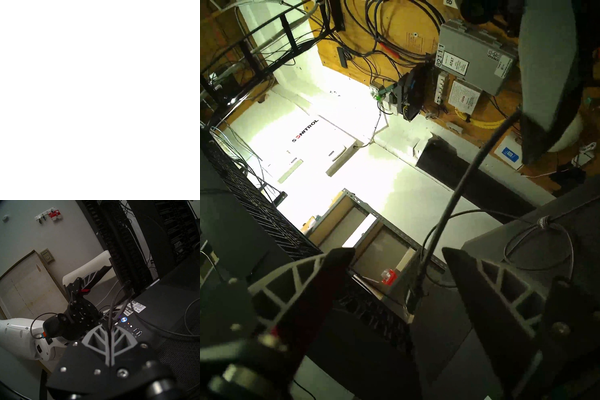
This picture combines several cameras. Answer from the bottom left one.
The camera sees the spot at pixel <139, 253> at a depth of 101.5 cm.
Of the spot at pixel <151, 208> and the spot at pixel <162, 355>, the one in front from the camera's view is the spot at pixel <162, 355>.
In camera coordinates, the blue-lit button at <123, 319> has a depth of 28.2 cm.
